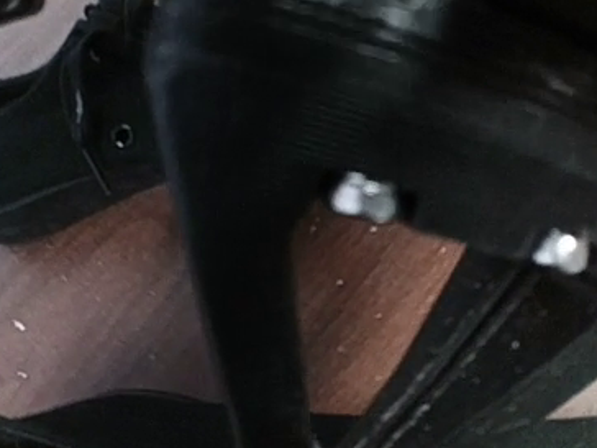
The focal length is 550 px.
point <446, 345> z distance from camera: 75 mm
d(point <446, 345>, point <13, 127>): 169 mm
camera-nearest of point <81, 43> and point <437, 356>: Point <437, 356>
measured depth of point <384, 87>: 39 mm
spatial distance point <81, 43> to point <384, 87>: 154 mm
